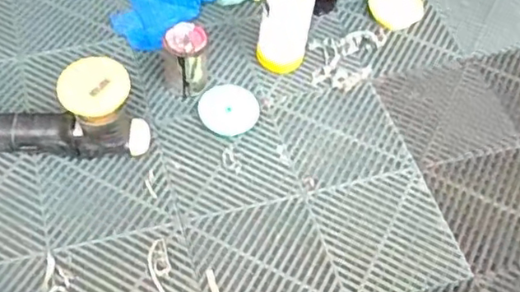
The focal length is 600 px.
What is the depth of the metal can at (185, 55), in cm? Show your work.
Edge pixels: (185, 21), (185, 97)
True span ≈ 12.6 cm
Apparent span = 97 - 21 = 76 px
Distance from the camera = focal length · true span / apparent span = 600 · 12.6 / 76 = 99.5 cm
